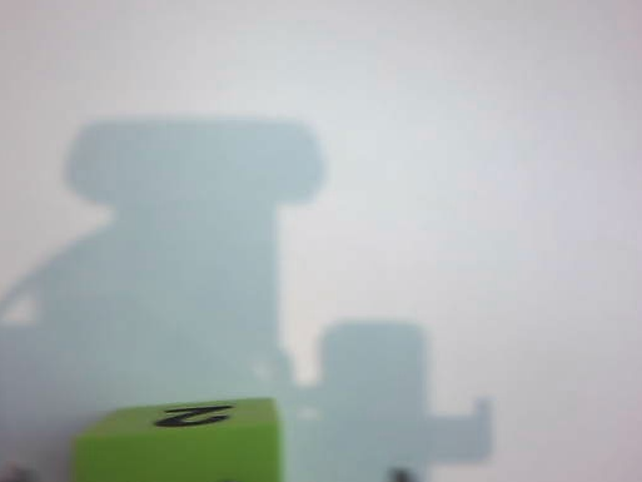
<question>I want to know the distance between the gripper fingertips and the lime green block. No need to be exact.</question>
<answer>4 cm</answer>
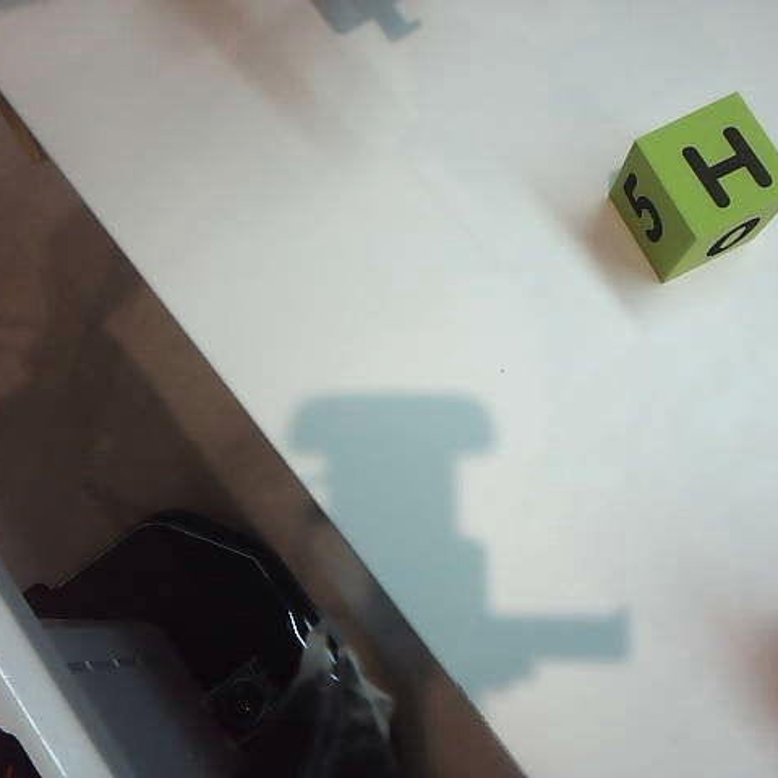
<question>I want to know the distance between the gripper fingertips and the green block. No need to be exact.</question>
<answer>28 cm</answer>
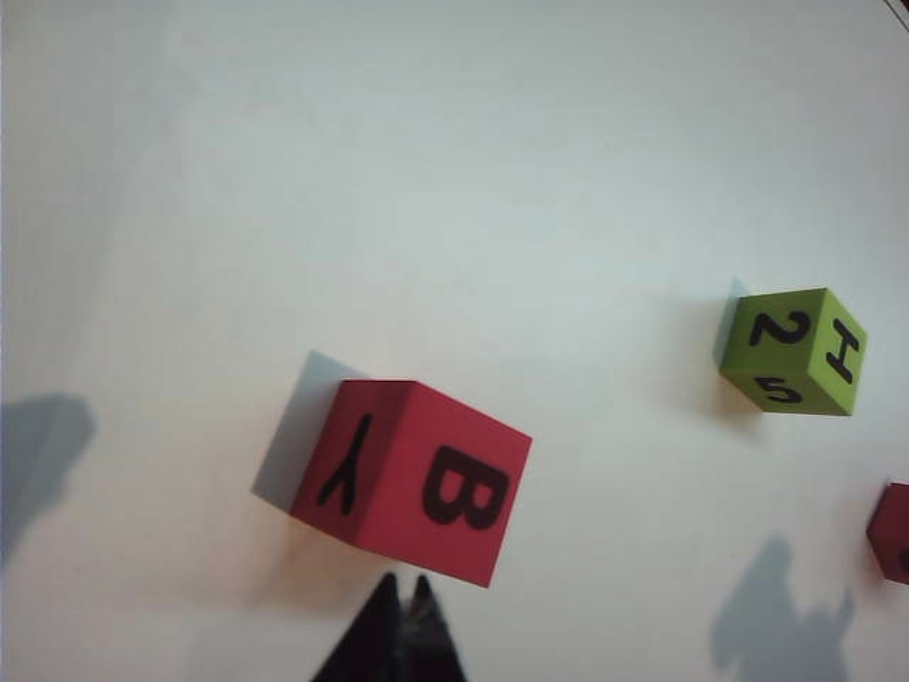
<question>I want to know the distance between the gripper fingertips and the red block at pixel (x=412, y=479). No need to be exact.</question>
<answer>9 cm</answer>
